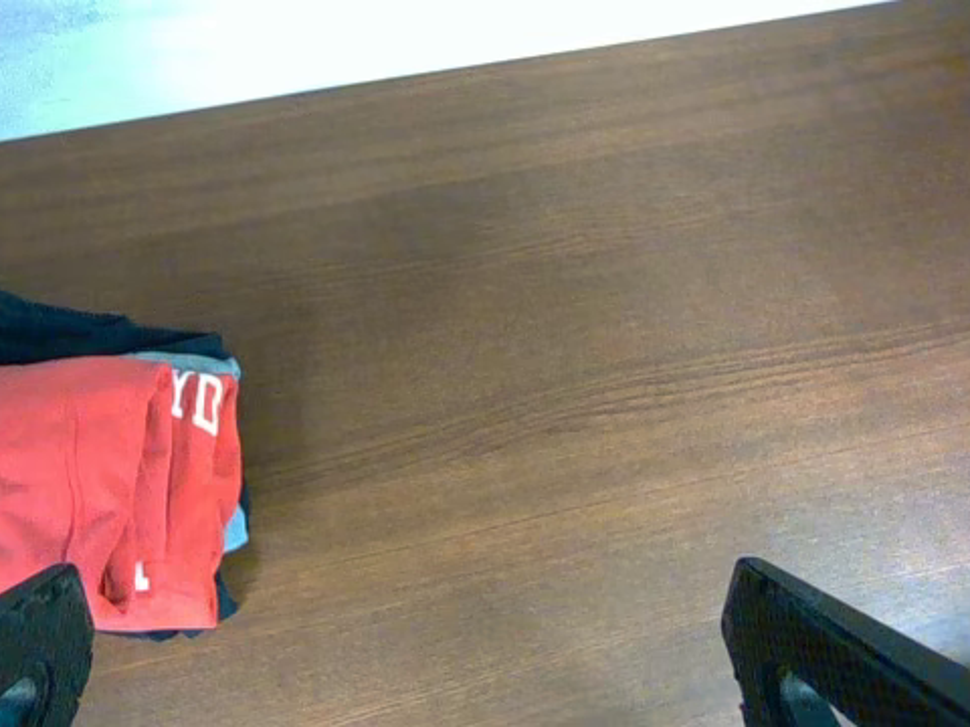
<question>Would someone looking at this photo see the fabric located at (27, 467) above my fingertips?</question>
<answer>yes</answer>
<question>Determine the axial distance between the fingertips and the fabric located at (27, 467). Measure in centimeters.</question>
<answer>27.1 cm</answer>
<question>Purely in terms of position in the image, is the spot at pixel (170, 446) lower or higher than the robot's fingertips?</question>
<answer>higher</answer>
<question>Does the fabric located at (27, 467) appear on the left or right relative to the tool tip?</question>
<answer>left</answer>
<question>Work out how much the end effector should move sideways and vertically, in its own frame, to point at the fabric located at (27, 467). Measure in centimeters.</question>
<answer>24.4 cm left; 16.9 cm down</answer>
